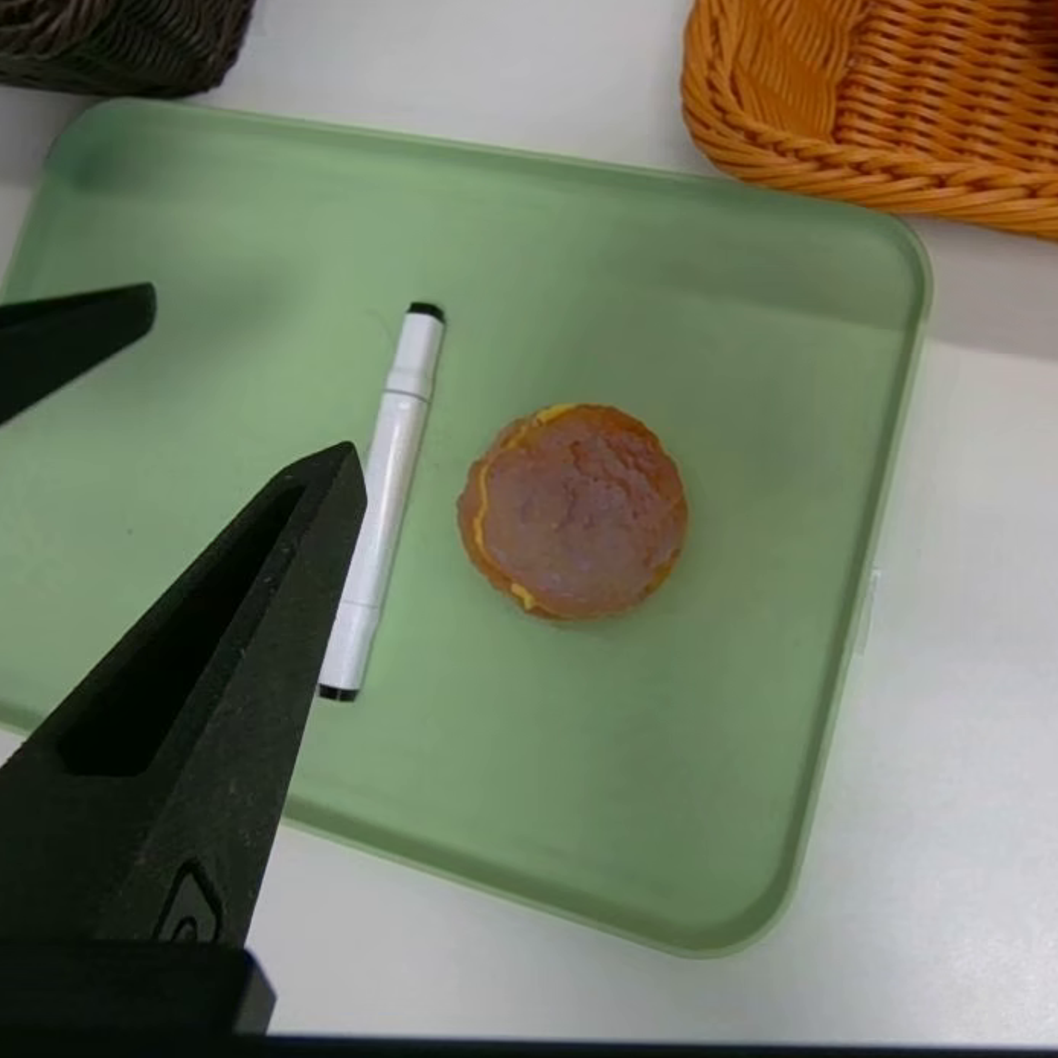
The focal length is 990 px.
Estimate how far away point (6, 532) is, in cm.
41.6
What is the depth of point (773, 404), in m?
0.364
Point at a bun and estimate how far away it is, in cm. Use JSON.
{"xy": [575, 509], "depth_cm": 31.1}
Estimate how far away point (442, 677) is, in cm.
36.8
